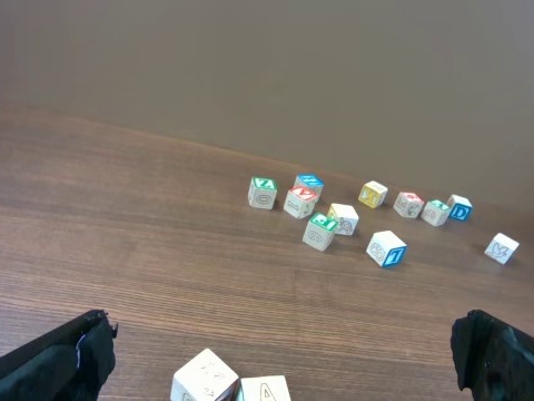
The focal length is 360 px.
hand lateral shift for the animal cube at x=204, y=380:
5 centimetres to the left
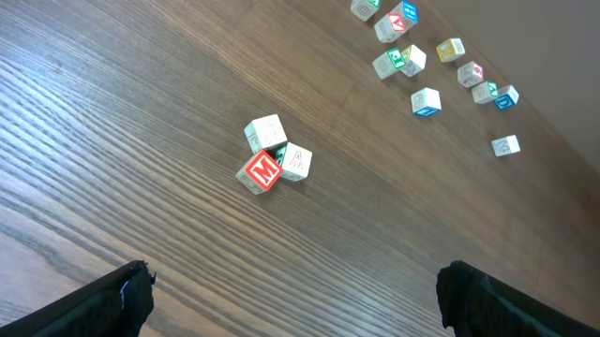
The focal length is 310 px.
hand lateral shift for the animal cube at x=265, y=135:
3 centimetres to the left
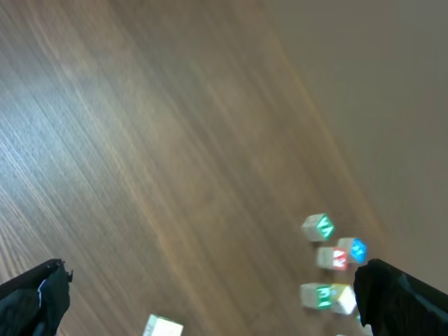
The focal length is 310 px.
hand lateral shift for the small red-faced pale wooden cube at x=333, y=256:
17 centimetres to the right
